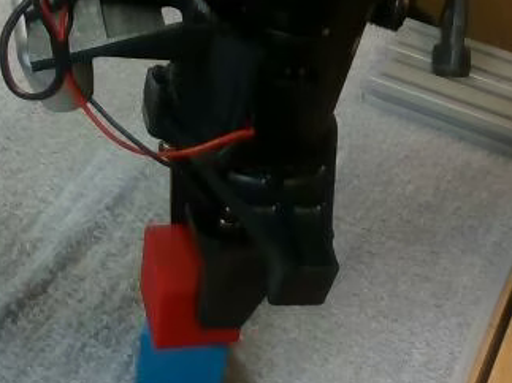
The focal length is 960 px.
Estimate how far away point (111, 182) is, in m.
0.57
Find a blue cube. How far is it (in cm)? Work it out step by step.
Location: (191, 371)
Edge pixels: (138, 356), (223, 374)
Span in the image = √((223 − 138)² + (374 − 356)²) = 87 px
Actual span ≈ 4.2 cm
Depth = focal length × actual span ÷ span in the image = 960 × 4.2 ÷ 87 = 46.3 cm
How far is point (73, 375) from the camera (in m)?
0.48
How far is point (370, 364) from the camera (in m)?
0.49
